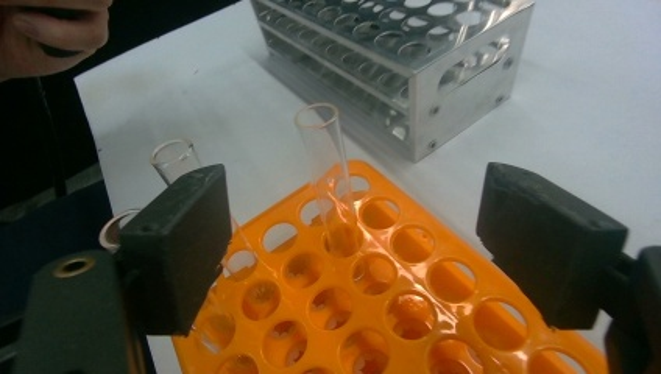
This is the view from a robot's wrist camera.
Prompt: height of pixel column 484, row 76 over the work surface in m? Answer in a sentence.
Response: Measured up from the work surface, pixel column 484, row 76 is at 0.039 m.

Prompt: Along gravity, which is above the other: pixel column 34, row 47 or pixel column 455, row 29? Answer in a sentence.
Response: The one that's higher is pixel column 34, row 47.

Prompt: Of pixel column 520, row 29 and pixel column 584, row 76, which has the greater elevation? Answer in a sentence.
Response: Of pixel column 520, row 29 and pixel column 584, row 76, pixel column 520, row 29 is higher.

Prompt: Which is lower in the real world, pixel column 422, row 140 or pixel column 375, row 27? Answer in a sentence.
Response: The one that's lower is pixel column 422, row 140.

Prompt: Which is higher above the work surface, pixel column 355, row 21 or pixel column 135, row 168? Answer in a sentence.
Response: Of pixel column 355, row 21 and pixel column 135, row 168, pixel column 355, row 21 is higher.

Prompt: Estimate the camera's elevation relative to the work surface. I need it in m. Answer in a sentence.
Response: The camera is 0.183 m above the work surface.

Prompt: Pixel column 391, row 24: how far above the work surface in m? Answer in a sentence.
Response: Measured up from the work surface, pixel column 391, row 24 is at 0.073 m.

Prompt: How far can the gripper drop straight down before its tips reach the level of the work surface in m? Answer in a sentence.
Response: The tool tip's height over the work surface is 0.093 m.

